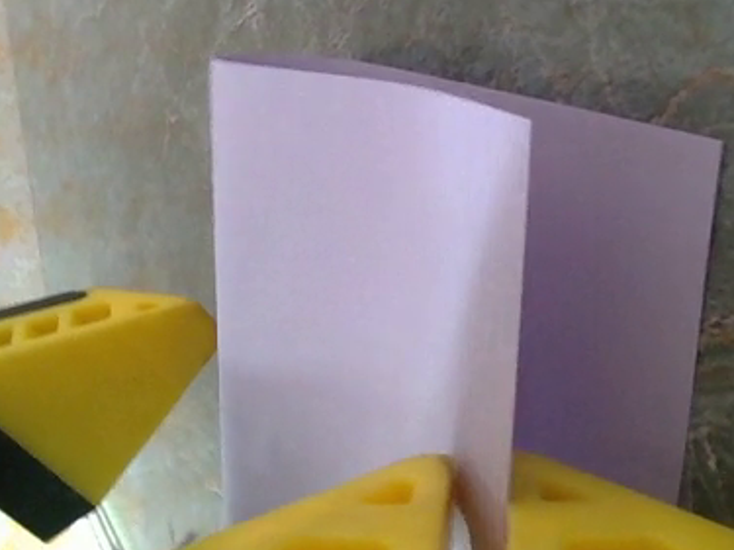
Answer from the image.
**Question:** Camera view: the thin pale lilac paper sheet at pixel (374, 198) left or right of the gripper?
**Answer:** left

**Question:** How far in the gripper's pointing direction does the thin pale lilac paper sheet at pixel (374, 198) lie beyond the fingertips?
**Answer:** about 33 mm

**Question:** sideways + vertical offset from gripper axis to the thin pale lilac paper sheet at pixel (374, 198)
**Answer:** 15 mm to the left and 24 mm up

